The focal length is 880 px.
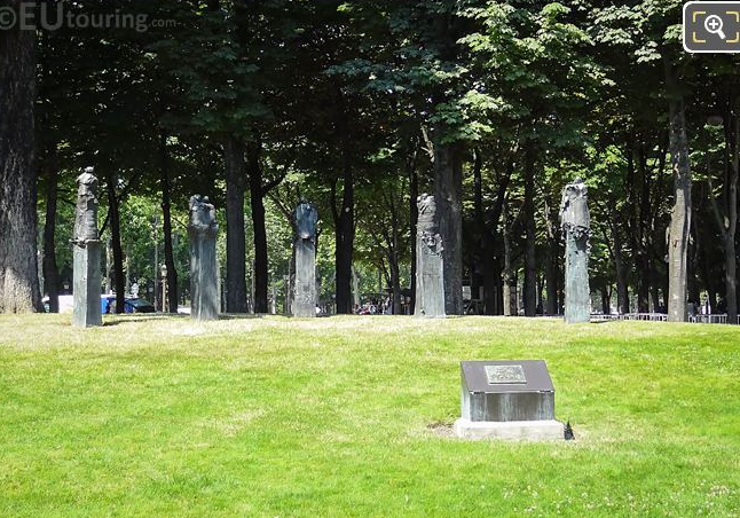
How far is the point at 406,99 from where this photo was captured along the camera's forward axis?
2860 cm

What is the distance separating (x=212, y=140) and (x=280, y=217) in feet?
79.9

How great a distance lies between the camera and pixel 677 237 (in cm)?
2586

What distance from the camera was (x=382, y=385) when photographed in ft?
50.6

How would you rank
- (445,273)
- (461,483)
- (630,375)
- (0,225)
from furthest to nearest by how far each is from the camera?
(445,273), (0,225), (630,375), (461,483)

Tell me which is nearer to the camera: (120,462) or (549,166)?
(120,462)

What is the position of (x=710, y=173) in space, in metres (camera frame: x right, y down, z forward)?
(12.86, -3.22, 33.29)

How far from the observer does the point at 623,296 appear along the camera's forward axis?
42580 mm

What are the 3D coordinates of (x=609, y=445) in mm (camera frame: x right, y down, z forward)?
(3288, 2551, 12067)

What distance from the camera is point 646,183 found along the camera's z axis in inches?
1431

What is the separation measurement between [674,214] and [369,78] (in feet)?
33.2

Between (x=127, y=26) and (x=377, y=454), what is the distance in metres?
20.5

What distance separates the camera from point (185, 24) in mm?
27987

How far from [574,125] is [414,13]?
6.18 m

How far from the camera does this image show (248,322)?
21207 mm

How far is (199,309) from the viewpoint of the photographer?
21.6 metres

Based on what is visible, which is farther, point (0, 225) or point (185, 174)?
point (185, 174)

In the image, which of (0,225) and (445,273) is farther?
(445,273)

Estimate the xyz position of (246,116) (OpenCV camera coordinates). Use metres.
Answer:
(-3.66, -4.24, 26.21)

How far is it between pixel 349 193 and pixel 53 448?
2184 centimetres

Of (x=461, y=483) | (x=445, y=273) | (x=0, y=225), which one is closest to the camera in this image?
(x=461, y=483)

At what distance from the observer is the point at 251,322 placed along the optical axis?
21270 millimetres

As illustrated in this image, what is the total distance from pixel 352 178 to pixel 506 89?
925 centimetres
